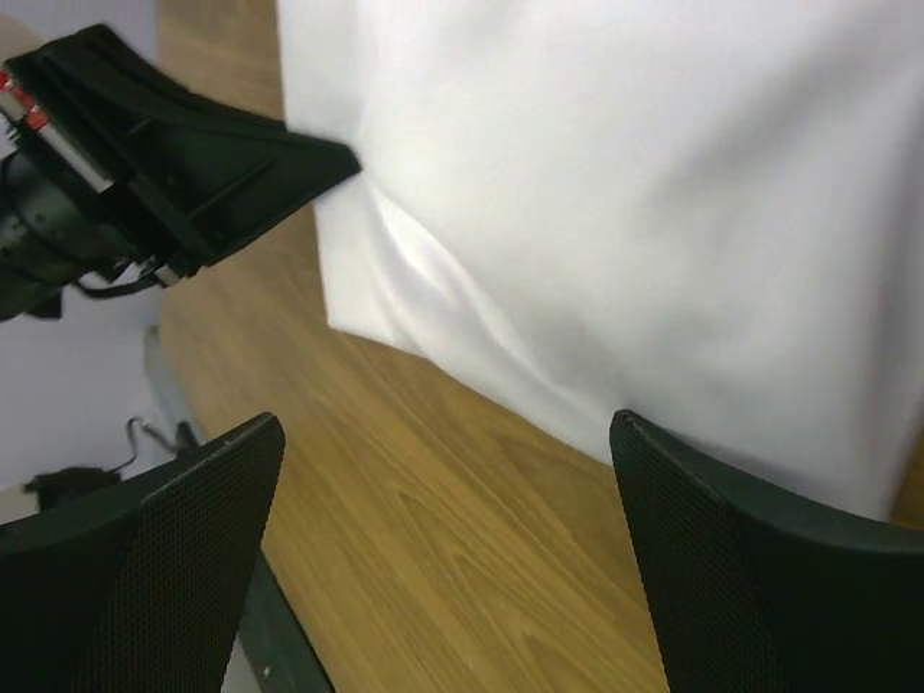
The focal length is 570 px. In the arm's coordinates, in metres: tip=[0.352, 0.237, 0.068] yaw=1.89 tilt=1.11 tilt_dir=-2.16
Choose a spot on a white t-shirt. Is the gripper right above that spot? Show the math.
White t-shirt: pixel (643, 205)
Where the gripper would land: (547, 405)
Gap right in the image: about 0.037 m
Gap up in the image: about 0.054 m
Image right, in the arm's axes = (cos(yaw), sin(yaw)) = (cos(1.89), sin(1.89)) = (-0.314, 0.949)
Image up, in the arm's axes = (-sin(yaw), cos(yaw)) = (-0.949, -0.314)
Move = gap right * image right + gap up * image up = 0.037 * (-0.314, 0.949) + 0.054 * (-0.949, -0.314) = (-0.063, 0.018) m
Target = tip + move = (0.352, 0.237) + (-0.063, 0.018) = (0.289, 0.255) m
Length of the move = sqrt((-0.063)^2 + 0.018^2) = 0.066 m
Lined up (within 0.02 m)? 0.066 >= 0.02, so no
